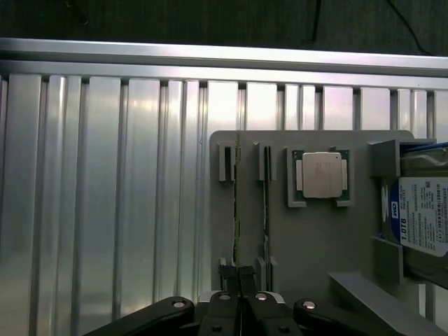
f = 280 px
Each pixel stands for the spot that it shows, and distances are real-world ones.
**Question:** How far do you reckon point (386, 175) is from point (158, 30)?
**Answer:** 114.0 cm

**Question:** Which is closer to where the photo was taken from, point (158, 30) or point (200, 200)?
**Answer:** point (200, 200)

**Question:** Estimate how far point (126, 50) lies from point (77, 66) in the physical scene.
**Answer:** 5.2 cm

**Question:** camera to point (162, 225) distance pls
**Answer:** 27.4 cm

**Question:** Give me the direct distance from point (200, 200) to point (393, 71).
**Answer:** 24.6 cm

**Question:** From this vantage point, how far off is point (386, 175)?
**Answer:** 25.0 cm

